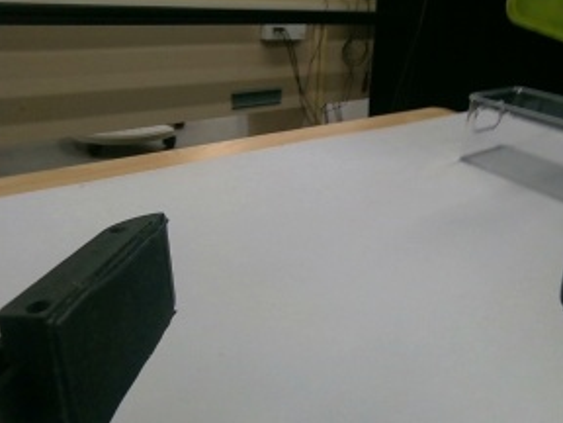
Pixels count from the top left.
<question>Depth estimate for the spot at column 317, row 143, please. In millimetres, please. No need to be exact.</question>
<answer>496mm.</answer>
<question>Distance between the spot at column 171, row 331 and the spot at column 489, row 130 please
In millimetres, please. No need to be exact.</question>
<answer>364mm.</answer>
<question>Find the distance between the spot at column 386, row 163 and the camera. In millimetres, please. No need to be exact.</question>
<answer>449mm.</answer>
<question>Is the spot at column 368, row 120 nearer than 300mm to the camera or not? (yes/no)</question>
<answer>No.</answer>
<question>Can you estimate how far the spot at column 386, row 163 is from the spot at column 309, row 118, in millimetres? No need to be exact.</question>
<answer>1360mm.</answer>
